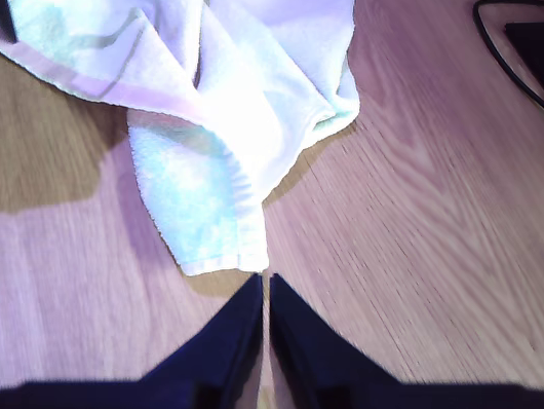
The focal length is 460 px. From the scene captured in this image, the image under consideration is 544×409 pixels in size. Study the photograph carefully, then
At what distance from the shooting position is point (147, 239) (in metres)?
0.223

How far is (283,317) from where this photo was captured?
104 mm

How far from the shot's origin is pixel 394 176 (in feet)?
0.959

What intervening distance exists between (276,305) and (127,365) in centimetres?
11.4

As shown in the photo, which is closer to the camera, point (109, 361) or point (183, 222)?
point (109, 361)

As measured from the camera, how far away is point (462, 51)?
0.377 meters

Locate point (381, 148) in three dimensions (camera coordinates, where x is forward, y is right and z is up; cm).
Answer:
(30.0, 7.0, 3.6)

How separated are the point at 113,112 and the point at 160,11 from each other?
0.067 m

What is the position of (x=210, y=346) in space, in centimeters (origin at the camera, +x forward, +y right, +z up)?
(9.0, -1.2, -2.7)

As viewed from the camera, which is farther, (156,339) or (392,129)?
(392,129)

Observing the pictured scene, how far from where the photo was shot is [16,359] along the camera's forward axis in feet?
0.604

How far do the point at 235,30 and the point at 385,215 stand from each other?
5.64 inches

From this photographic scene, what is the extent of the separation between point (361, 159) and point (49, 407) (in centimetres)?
25.5

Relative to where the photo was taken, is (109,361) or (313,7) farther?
(313,7)

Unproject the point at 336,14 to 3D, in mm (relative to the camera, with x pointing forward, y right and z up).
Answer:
(286, 40, 117)

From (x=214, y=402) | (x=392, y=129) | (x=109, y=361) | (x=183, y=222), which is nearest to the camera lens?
(x=214, y=402)

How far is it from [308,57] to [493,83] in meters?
0.178

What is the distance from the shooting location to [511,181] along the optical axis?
0.322 m

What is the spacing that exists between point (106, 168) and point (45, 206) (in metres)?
0.034

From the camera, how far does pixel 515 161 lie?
0.333 meters

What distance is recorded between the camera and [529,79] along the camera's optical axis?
1.266 ft

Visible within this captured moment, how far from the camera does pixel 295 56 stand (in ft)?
0.915

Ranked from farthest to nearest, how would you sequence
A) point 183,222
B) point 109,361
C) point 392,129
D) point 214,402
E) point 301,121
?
point 392,129, point 301,121, point 183,222, point 109,361, point 214,402
